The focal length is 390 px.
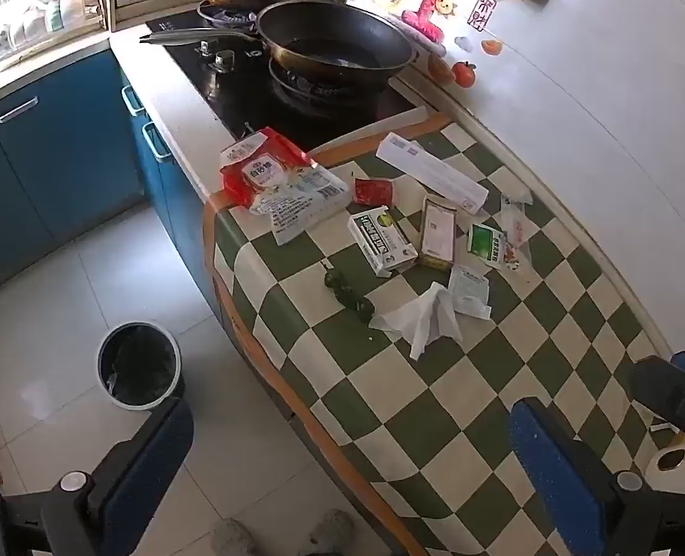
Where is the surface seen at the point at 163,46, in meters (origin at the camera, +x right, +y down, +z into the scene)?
(-0.434, -0.560, 0.725)

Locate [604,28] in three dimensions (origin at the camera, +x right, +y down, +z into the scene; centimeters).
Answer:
(42.8, -42.0, 41.6)

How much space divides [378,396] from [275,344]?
172mm

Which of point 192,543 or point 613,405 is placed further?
point 192,543

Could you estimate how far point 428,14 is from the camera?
67.8cm

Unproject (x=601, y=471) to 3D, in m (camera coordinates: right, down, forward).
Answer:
(0.059, 0.044, 0.064)

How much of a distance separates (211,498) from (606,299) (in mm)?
1147

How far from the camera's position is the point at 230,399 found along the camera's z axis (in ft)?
3.655

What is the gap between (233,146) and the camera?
583 millimetres

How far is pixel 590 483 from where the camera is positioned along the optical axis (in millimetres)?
62

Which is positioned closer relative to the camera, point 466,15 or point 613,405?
point 613,405

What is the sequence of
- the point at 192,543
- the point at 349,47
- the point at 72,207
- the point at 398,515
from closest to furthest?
1. the point at 398,515
2. the point at 349,47
3. the point at 192,543
4. the point at 72,207

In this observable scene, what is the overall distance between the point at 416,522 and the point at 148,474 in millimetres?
505

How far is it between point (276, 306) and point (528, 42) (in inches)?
25.37

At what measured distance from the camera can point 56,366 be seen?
101.8cm

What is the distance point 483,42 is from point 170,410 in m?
0.805

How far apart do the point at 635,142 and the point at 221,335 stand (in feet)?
4.025

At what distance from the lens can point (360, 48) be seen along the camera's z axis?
723 mm

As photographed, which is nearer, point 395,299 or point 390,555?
point 395,299

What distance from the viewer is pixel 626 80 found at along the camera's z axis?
438mm

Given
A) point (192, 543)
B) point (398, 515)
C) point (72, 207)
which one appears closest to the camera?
point (398, 515)

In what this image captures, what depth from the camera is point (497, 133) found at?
71.9 cm

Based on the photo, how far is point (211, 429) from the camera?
3.477 ft
